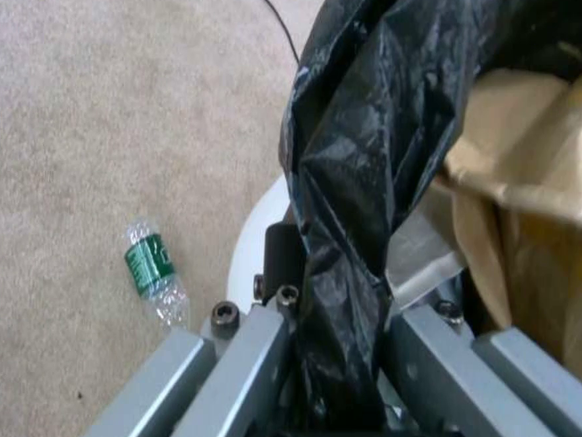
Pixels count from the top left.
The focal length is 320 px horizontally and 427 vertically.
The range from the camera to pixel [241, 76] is 76.8 cm.
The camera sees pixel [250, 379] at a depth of 7.4 cm.
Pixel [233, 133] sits 68.6 cm from the camera.
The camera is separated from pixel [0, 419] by 36.1 cm.
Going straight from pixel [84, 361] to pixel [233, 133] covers 41.4 cm.
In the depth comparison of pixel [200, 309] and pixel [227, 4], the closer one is pixel [200, 309].
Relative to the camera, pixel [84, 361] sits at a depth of 41.7 cm.
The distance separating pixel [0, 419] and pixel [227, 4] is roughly 79.8 cm.
